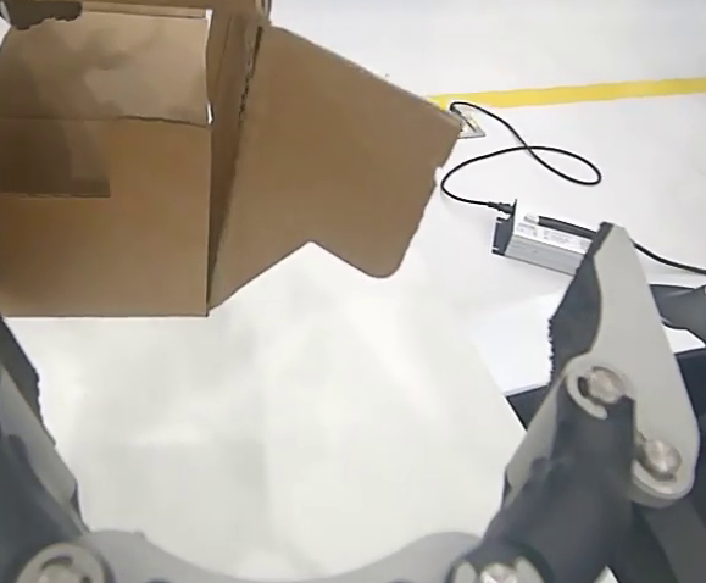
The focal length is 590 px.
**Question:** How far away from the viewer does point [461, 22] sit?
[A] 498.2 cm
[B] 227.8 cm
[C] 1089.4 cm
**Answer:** B

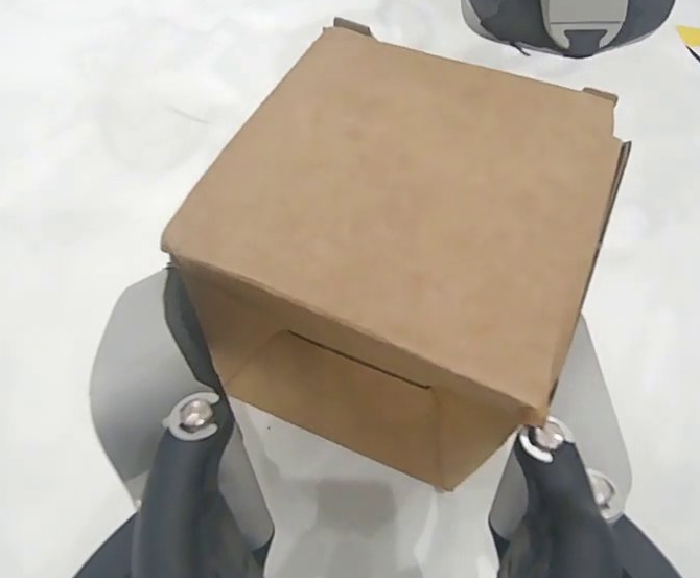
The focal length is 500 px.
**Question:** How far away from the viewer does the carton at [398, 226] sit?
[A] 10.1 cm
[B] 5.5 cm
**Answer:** A

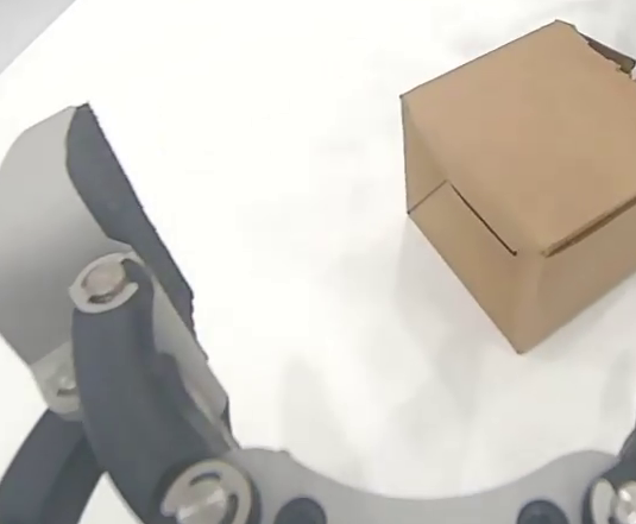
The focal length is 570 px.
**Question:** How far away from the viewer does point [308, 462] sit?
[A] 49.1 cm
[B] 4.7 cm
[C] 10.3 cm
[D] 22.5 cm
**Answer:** D

